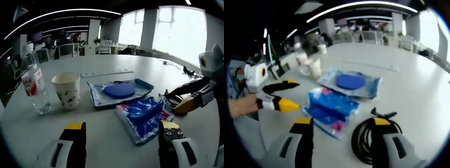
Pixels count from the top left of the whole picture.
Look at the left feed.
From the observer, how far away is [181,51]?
1.500m

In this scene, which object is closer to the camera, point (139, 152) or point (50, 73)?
point (139, 152)

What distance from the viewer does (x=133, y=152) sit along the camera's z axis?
107 mm

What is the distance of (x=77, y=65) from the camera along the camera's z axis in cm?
51.4

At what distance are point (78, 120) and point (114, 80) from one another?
8.89 inches

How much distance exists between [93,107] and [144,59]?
0.901m

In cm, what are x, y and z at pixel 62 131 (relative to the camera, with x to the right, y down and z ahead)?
(-10.7, 9.7, 12.9)

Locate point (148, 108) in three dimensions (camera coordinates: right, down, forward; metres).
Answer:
(0.089, 0.059, 0.181)

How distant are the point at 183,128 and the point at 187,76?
817 mm

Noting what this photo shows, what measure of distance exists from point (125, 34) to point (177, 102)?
4.039 m

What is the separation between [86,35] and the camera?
4985 mm

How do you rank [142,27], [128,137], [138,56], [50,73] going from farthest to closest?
[142,27] → [138,56] → [50,73] → [128,137]

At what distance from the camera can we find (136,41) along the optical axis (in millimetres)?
2990

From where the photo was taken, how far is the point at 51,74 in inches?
14.83

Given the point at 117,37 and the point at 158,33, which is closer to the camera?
the point at 158,33

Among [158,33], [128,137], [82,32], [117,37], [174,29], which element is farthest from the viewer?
[82,32]

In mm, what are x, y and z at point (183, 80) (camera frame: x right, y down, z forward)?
(561, -37, 476)

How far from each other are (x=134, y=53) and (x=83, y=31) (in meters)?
4.512

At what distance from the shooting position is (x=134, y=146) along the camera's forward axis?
116 millimetres

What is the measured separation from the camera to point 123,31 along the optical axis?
3.512m

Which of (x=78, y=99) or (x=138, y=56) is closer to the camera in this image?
(x=78, y=99)

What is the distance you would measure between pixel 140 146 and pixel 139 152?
0.014 metres

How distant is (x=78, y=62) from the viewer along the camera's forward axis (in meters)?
0.596
